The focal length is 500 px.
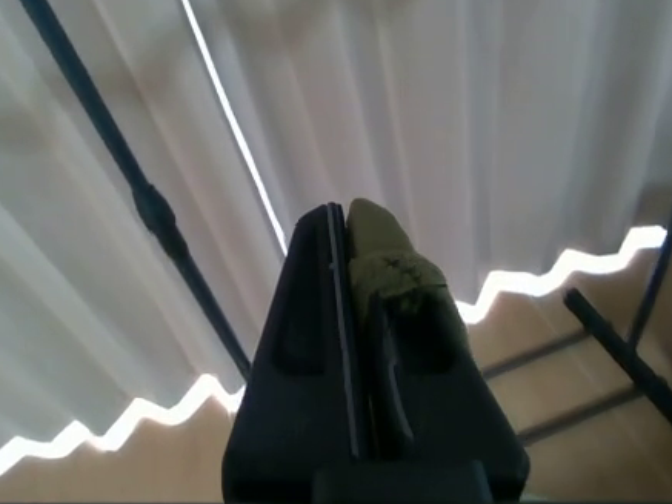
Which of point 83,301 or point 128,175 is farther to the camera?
point 83,301

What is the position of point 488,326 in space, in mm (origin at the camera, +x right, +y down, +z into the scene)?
(377, 186, 1288)

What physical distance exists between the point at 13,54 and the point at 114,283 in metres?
0.47

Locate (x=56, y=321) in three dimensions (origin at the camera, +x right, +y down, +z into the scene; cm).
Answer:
(-58.7, 14.6, 101.7)

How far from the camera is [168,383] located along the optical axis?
1235mm

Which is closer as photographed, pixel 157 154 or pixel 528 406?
pixel 157 154

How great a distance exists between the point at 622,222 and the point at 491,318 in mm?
387

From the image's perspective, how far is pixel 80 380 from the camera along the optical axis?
1.15 meters

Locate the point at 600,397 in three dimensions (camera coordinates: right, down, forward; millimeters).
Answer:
(568, 314, 1121)

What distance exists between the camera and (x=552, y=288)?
52.04 inches

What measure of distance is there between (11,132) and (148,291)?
0.41 meters

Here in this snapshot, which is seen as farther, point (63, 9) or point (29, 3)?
point (63, 9)

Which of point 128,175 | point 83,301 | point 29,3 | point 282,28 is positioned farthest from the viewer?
point 83,301

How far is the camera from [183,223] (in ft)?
3.02

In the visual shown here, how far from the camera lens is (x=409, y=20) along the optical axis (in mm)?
780

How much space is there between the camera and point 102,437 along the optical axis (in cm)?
126.7

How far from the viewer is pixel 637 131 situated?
1.06 metres

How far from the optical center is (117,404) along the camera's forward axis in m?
1.25

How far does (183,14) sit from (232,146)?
22.5 cm

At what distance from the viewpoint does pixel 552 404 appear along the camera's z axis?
113.1 centimetres

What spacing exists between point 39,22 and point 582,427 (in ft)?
3.83

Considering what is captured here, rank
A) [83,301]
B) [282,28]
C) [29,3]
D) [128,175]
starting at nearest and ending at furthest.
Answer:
1. [29,3]
2. [128,175]
3. [282,28]
4. [83,301]

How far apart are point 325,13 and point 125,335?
0.79 meters
